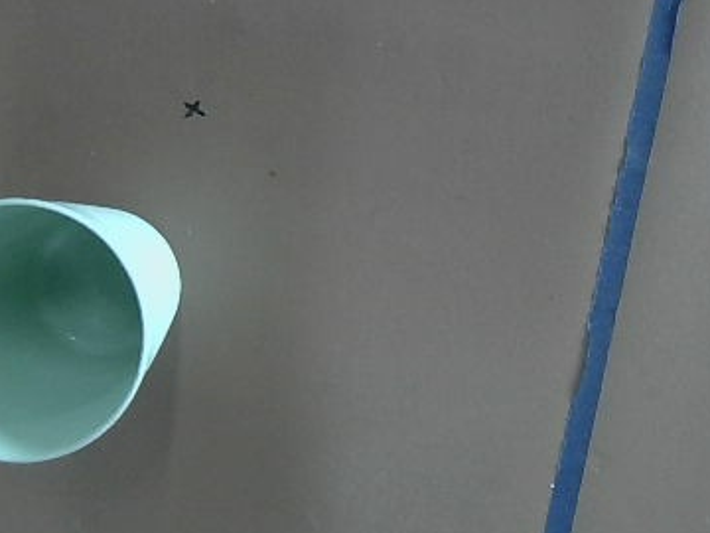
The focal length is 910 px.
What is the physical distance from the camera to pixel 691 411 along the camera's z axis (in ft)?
1.137

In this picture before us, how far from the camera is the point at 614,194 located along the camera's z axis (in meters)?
0.336

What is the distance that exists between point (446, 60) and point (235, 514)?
19.0 centimetres

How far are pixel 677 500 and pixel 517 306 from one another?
97mm

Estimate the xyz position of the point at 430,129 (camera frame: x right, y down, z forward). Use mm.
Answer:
(28, -51, 335)

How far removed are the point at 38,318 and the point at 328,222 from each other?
112mm

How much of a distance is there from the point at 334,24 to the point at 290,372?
0.431 ft

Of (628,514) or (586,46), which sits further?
(628,514)

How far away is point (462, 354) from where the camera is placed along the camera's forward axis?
13.68 inches

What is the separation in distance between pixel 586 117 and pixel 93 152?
184 mm

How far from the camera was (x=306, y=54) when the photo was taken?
33.3cm

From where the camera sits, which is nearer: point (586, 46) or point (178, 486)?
point (586, 46)

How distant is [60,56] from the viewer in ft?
1.106

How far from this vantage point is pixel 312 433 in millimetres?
355

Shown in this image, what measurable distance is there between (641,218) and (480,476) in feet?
0.380

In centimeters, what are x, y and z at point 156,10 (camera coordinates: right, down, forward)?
(-7.3, -9.4, 33.3)

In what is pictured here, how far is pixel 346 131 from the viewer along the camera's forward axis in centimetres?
33.7

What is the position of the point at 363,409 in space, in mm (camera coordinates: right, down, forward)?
(4, 54, 352)

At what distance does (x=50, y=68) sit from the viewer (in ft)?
1.108

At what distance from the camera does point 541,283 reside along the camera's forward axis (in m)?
0.342

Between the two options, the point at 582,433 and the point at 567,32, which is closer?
the point at 567,32
